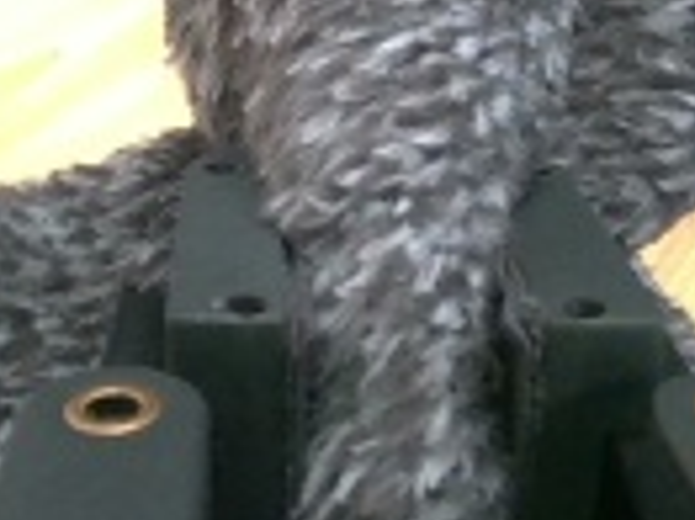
The scene depth at the grey fuzzy cloth at [416, 18] is 4.0in.
The estimated depth of the point at [591, 252] from the camera is 3.8in.
Measured from the camera, the point at [76, 405] is 3.1in away.
The depth of the point at [395, 145] is 3.9in.
